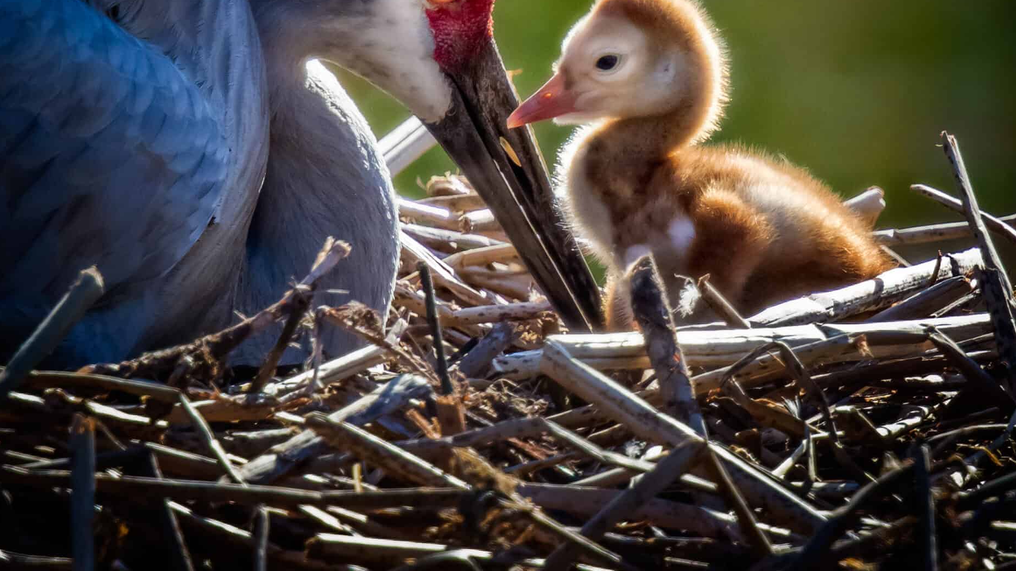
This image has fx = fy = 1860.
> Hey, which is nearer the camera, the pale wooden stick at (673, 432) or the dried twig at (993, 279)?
the pale wooden stick
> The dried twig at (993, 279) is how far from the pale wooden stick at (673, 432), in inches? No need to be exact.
about 8 in
